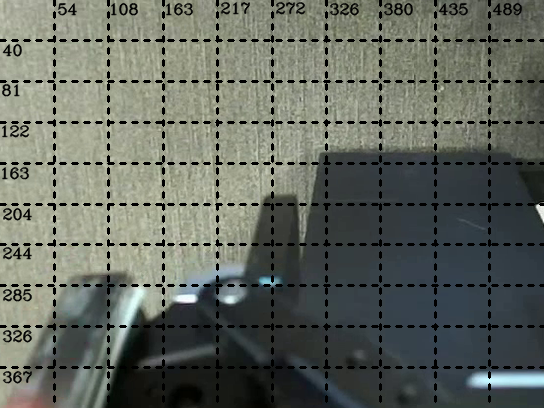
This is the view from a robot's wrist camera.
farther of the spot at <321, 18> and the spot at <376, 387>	the spot at <321, 18>
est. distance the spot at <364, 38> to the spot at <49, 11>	1.8 ft
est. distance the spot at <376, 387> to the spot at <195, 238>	4.4 ft
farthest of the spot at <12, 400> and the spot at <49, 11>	the spot at <49, 11>
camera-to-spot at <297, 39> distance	4.1 ft
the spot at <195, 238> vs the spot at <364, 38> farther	the spot at <195, 238>
